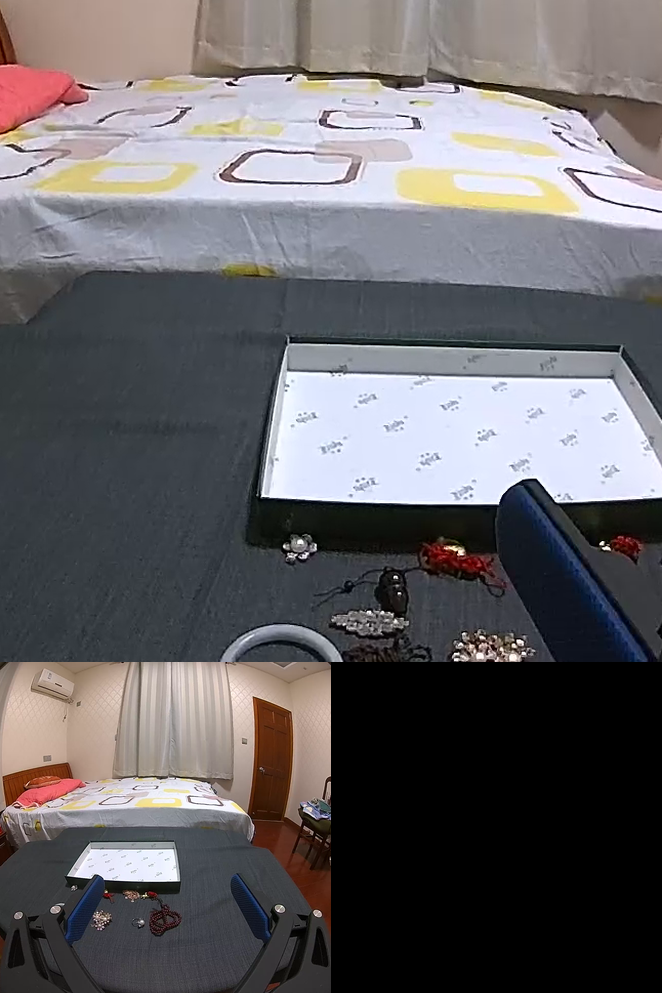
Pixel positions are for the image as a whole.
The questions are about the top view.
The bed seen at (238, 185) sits 91.0 cm from the camera.
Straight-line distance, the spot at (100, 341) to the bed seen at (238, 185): 38.5 cm.
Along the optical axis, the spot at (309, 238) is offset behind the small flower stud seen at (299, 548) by 43.6 cm.
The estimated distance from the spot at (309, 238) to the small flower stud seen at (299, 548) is 50.9 cm.
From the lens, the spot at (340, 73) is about 204.3 cm away.
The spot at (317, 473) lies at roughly 46.1 cm from the camera.
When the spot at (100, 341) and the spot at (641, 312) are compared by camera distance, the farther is the spot at (641, 312).
